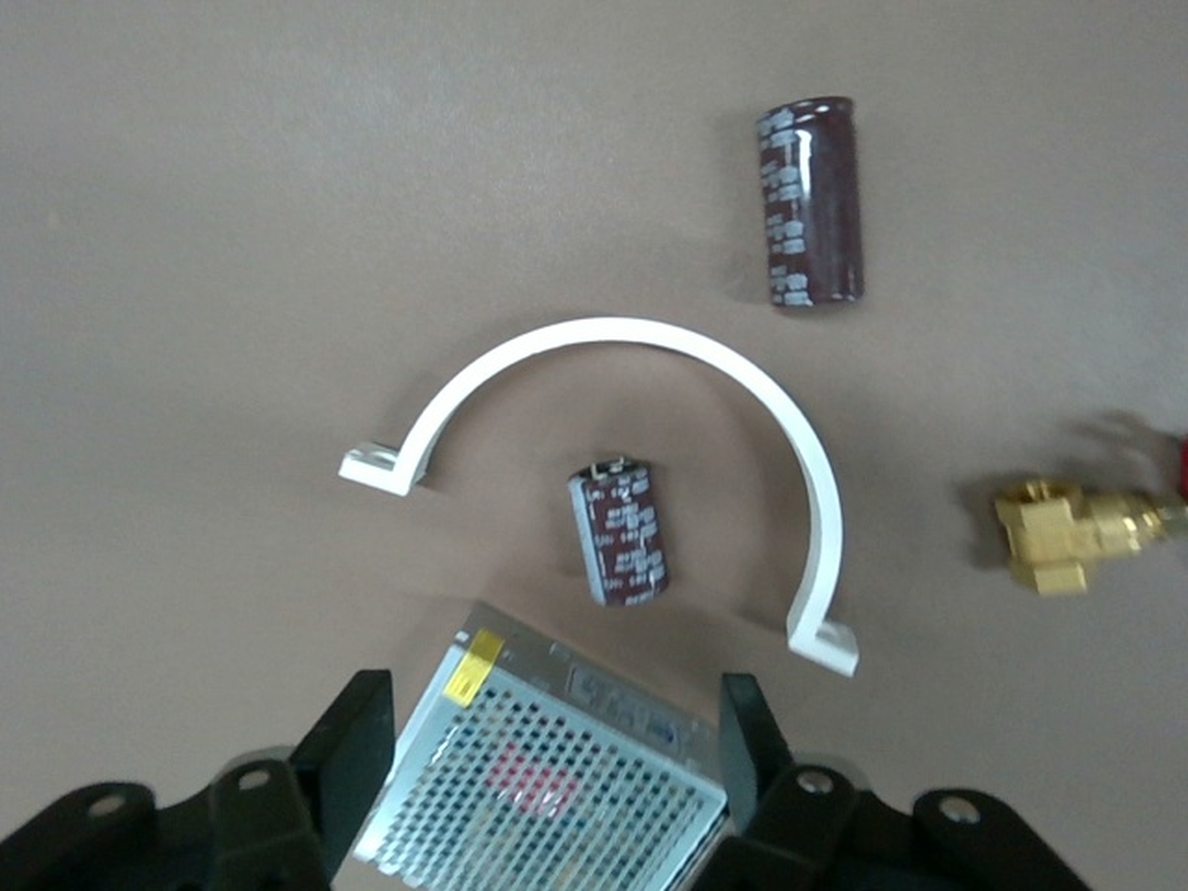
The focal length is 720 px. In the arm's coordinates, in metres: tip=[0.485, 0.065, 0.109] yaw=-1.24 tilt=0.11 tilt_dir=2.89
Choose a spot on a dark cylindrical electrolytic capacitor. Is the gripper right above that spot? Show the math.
Dark cylindrical electrolytic capacitor: pixel (806, 138)
Going straight down, the gripper lands at: (587, 579)
Gap right in the image ≈ 0.071 m
Gap up in the image ≈ 0.146 m
Image right, in the arm's axes = (cos(yaw), sin(yaw)) = (cos(-1.24), sin(-1.24)) = (0.325, -0.946)
Image up, in the arm's axes = (-sin(yaw), cos(yaw)) = (0.946, 0.325)
Move = gap right * image right + gap up * image up = 0.071 * (0.325, -0.946) + 0.146 * (0.946, 0.325) = (0.161, -0.020) m
Target = tip + move = (0.485, 0.065) + (0.161, -0.020) = (0.646, 0.045) m
Length of the move = sqrt(0.161^2 + (-0.020)^2) = 0.162 m
Lined up (within 0.02 m)? 0.162 >= 0.02, so no
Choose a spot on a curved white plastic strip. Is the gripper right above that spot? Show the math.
Curved white plastic strip: pixel (377, 464)
Going straight down, the gripper lands at: (587, 579)
Gap right in the image ≈ -0.074 m
Gap up in the image ≈ 0.043 m
Image right, in the arm's axes = (cos(yaw), sin(yaw)) = (cos(-1.24), sin(-1.24)) = (0.325, -0.946)
Image up, in the arm's axes = (-sin(yaw), cos(yaw)) = (0.946, 0.325)
Move = gap right * image right + gap up * image up = -0.074 * (0.325, -0.946) + 0.043 * (0.946, 0.325) = (0.017, 0.084) m
Target = tip + move = (0.485, 0.065) + (0.017, 0.084) = (0.502, 0.149) m
Length of the move = sqrt(0.017^2 + 0.084^2) = 0.086 m
Lined up (within 0.02 m)? 0.086 >= 0.02, so no
